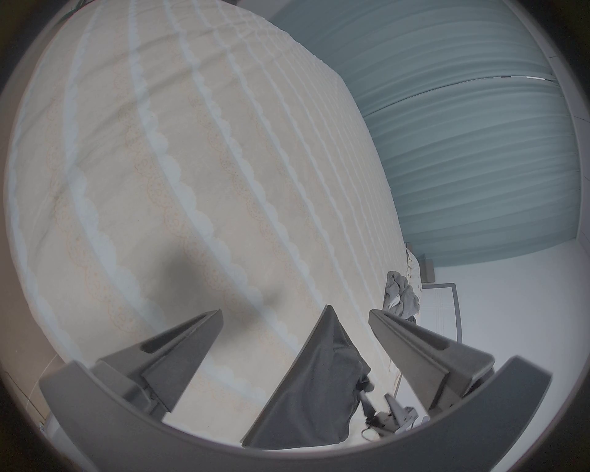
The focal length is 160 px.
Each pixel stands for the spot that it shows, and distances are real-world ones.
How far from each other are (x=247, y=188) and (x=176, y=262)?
0.104 meters

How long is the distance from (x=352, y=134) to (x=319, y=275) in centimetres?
59.3

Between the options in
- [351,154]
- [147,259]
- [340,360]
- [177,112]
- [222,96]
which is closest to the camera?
[147,259]

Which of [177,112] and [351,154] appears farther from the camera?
[351,154]

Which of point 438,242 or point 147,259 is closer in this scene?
point 147,259

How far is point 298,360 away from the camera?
175 millimetres

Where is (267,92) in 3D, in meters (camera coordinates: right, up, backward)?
(-0.046, 0.242, -0.211)

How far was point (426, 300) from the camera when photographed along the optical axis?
3.710 feet

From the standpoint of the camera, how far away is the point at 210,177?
137 mm

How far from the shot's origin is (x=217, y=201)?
14.0 centimetres

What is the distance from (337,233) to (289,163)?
155 millimetres

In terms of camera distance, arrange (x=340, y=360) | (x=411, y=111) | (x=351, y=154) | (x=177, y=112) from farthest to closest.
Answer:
(x=411, y=111)
(x=351, y=154)
(x=340, y=360)
(x=177, y=112)

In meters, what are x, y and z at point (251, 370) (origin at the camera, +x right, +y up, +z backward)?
(-0.044, -0.139, -0.131)

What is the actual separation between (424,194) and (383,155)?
20.12 inches

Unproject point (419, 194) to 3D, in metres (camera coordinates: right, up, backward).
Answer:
(1.118, 0.374, -1.179)

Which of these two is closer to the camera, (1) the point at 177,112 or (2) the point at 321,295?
(1) the point at 177,112

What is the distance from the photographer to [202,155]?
132mm

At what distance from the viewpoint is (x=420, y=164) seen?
3.467 feet

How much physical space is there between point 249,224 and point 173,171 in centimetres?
8.9

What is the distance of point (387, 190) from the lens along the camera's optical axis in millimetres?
923

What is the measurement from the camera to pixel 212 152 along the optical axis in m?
0.140

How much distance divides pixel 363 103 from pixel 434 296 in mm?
1814

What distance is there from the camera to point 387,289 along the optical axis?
1.723ft
